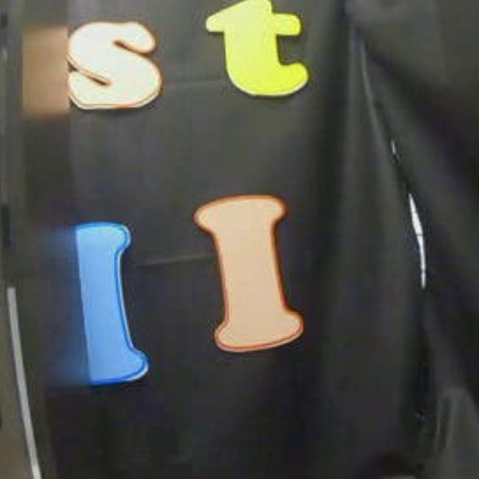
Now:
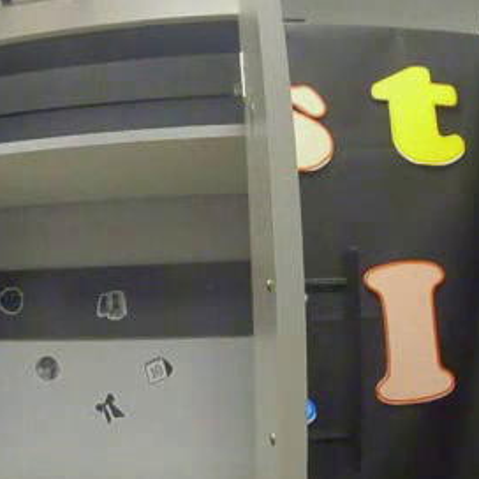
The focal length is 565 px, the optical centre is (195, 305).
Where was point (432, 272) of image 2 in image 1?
[271, 207]
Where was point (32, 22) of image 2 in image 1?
out of view
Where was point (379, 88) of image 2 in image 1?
[215, 21]
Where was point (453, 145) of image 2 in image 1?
[295, 74]
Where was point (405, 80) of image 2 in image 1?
[245, 11]
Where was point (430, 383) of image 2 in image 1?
[275, 327]
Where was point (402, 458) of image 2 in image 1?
[248, 411]
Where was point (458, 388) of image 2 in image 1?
[308, 331]
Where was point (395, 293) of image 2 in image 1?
[230, 231]
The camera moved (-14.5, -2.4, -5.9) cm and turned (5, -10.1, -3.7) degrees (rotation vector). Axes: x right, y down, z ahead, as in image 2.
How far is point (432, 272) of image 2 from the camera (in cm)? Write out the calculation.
Match in image 1: (271, 207)
Lens distortion: too large to triangulate
Depth by eye ~ 106.4 cm
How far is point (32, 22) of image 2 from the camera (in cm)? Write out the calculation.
Match in image 1: out of view, so can't triangulate
Depth by eye ~ 56.7 cm
